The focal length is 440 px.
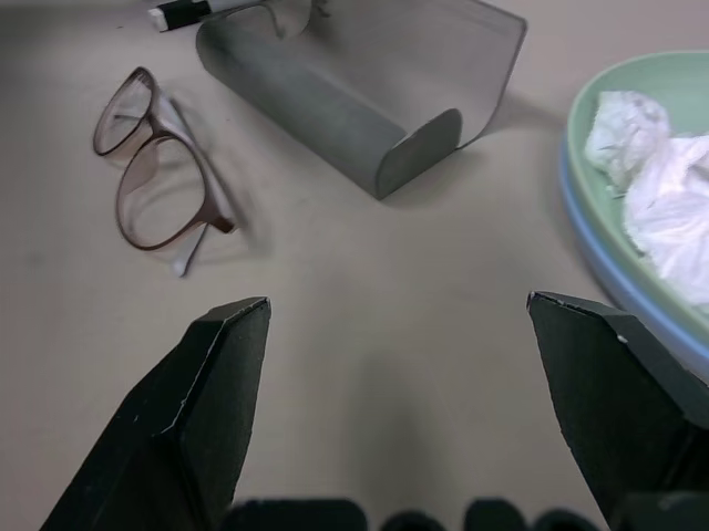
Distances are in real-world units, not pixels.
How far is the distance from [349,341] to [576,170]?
10.1 centimetres

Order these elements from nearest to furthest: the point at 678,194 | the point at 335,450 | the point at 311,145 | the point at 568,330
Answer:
the point at 568,330 → the point at 335,450 → the point at 678,194 → the point at 311,145

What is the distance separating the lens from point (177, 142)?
206mm

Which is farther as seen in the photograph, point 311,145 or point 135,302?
point 311,145

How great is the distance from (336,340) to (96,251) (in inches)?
4.06

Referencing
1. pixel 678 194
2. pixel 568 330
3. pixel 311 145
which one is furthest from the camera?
pixel 311 145

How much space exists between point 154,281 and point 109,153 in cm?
8.2

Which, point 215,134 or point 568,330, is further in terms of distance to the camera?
point 215,134

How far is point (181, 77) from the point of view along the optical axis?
241 millimetres

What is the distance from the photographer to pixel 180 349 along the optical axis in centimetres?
7.0

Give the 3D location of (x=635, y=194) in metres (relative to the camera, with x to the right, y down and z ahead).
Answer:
(0.107, -0.027, 0.160)

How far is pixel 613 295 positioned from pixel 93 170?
0.222m

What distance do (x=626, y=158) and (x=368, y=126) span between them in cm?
10.2

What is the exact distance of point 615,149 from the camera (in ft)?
0.546

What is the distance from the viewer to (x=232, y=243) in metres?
0.173

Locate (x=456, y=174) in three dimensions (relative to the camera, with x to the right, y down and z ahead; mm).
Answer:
(49, -42, 197)

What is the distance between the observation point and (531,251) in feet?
0.562

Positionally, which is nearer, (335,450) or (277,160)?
(335,450)

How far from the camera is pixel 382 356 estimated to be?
14.5cm

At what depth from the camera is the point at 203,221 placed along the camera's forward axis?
18.0 cm

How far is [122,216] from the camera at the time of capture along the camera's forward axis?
182mm

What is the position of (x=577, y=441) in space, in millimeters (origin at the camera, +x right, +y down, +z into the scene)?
(42, 33, 79)
